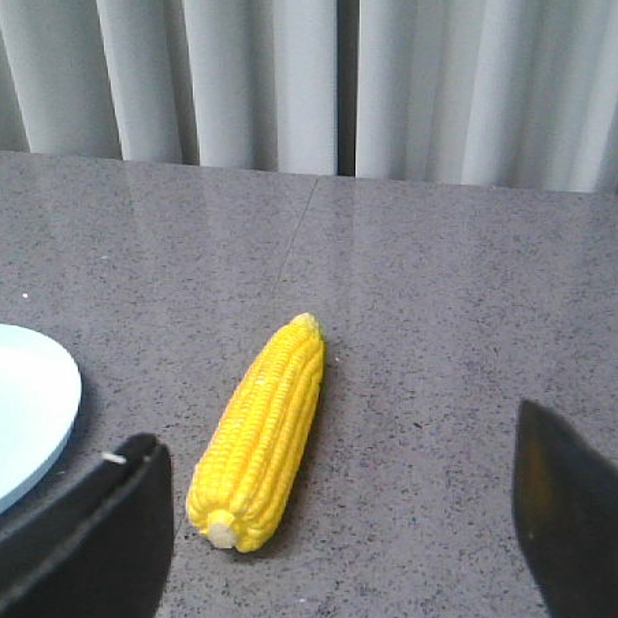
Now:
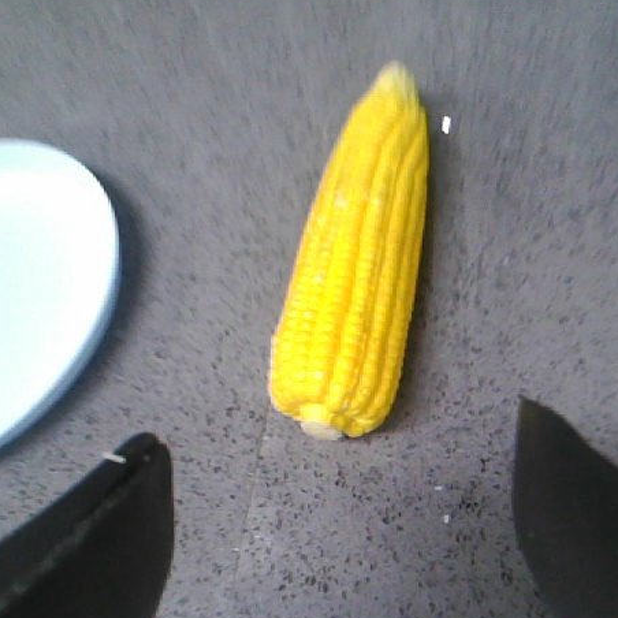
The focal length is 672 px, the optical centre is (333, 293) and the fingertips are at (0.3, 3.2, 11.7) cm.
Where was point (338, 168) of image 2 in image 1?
[260, 362]
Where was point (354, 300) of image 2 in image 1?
[261, 440]
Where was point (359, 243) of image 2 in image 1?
[269, 406]
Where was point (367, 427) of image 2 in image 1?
[255, 541]
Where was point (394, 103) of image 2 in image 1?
[303, 332]
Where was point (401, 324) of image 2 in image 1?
[290, 467]
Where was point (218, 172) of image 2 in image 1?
[164, 369]
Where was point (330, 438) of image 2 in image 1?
[226, 545]
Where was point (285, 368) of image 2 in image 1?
[204, 480]
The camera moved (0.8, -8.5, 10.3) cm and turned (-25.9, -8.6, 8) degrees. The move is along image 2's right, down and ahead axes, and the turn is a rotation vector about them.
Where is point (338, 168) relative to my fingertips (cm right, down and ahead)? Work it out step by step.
In image 1: (260, 362)
Lens distortion: small
With the camera's turn undone = (260, 362) rotated by (25.9, 8.6, -8) degrees = (350, 52)
Parallax in y = 52 - 168 = -116 px
Pixels from centre = 52 - 293 = -241 px
Depth = (focal length * move down - pixels from centre * move ahead) / parallax = (672 * (-8.5) - (-241) * 10.3) / (-116) = (-5712 - (-2482.3)) / (-116) = -3229.7 / (-116) = 27.8 cm
Right of the camera = (x - centre x) * depth / focal length = (338 - 333) * 27.8 / 672 = 0.2 cm
Down from the camera = (y - centre y) * depth / focal length = (168 - 293) * 27.8 / 672 = -5.2 cm
From the fingertips = (right, down, depth) - fingertips = (0.2, -5.2, 27.8) - (0.3, 3.2, 11.7) = (-0.1, -8.4, 16.1) cm
Is that point where the fingertips would close? no
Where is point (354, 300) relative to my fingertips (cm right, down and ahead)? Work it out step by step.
In image 1: (261, 440)
Lens distortion: small
With the camera's turn undone = (261, 440) rotated by (25.9, 8.6, -8) degrees = (363, 133)
Parallax in y = 133 - 300 = -167 px
Pixels from centre = 133 - 293 = -160 px
Depth = (focal length * move down - pixels from centre * move ahead) / parallax = (672 * (-8.5) - (-160) * 10.3) / (-167) = (-5712 - (-1648)) / (-167) = -4064 / (-167) = 24.3 cm
Right of the camera = (x - centre x) * depth / focal length = (354 - 333) * 24.3 / 672 = 0.8 cm
Down from the camera = (y - centre y) * depth / focal length = (300 - 293) * 24.3 / 672 = 0.3 cm
From the fingertips = (right, down, depth) - fingertips = (0.8, 0.3, 24.3) - (0.3, 3.2, 11.7) = (0.5, -2.9, 12.6) cm
Is that point where the fingertips would close? no
